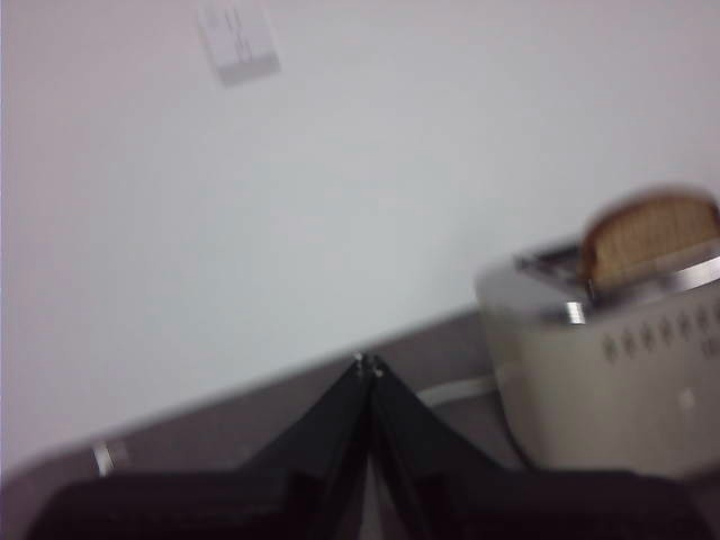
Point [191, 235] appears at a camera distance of 772 millimetres.
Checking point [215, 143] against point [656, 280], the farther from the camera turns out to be point [215, 143].
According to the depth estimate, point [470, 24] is 777 millimetres from the camera.
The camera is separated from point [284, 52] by 752 millimetres.
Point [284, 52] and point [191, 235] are 304 millimetres apart.
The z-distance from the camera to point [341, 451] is 86 millimetres.
